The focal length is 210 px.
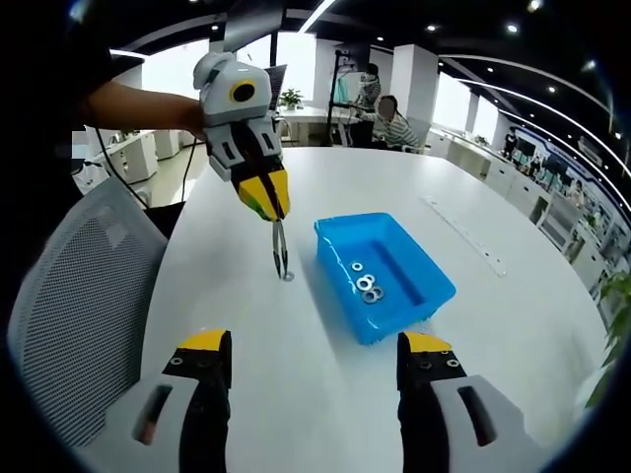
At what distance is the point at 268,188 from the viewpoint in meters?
0.200

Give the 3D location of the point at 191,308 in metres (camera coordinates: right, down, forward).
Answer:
(-0.153, 0.083, 0.212)

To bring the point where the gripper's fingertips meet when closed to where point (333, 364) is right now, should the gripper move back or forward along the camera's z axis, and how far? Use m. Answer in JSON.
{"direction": "forward", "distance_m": 0.057}

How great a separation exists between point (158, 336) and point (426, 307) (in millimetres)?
300

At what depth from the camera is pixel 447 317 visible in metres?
0.224

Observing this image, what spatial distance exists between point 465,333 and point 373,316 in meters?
0.137

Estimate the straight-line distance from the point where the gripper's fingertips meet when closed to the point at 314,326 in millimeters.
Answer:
96

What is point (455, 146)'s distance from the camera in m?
2.294

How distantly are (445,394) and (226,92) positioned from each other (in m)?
0.276

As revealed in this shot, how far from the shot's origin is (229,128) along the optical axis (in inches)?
7.48

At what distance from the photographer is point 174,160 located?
2.972 meters

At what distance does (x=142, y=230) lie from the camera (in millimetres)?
252

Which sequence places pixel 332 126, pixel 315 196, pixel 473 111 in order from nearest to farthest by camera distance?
pixel 315 196
pixel 332 126
pixel 473 111

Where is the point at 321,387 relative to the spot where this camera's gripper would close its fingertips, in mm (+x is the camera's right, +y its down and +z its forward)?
(1, 77, 36)

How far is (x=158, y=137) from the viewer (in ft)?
8.683

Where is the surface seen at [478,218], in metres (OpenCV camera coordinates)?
(0.452, -0.063, 0.452)

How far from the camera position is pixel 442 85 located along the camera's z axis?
3.040 metres

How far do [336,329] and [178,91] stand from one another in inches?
182.44

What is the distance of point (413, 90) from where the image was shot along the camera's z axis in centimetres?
289.6

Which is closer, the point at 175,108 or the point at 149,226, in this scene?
the point at 175,108

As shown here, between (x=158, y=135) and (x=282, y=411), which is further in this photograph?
(x=158, y=135)

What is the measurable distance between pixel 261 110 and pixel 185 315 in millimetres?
257

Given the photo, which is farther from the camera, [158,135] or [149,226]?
[158,135]

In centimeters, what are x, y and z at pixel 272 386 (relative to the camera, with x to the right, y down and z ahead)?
(-4.2, 13.8, 15.8)

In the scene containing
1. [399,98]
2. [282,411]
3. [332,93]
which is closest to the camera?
[282,411]

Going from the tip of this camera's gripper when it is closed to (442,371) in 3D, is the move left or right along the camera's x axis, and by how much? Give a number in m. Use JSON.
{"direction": "right", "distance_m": 0.064}

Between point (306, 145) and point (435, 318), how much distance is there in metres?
2.941
